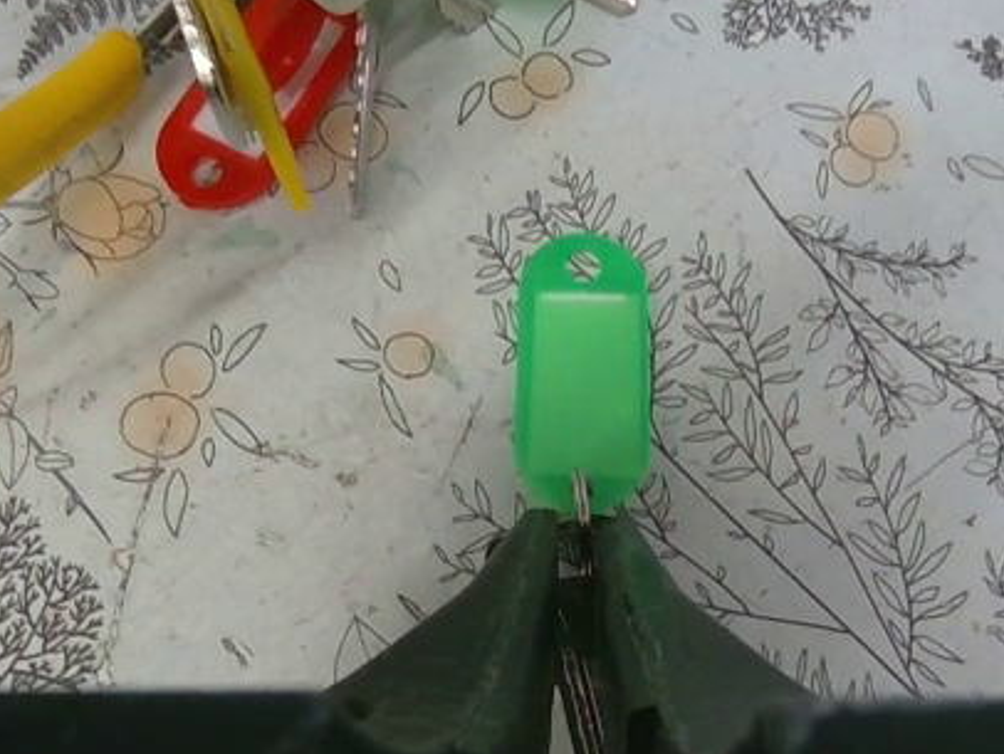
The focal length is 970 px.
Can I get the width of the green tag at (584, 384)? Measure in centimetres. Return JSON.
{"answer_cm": 2.1}
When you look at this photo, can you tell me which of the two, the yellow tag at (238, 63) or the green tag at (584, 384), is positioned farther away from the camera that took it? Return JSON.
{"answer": "green tag"}
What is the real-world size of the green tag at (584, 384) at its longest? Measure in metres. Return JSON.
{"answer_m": 0.041}
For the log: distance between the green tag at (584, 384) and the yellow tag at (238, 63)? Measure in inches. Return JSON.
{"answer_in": 2.7}
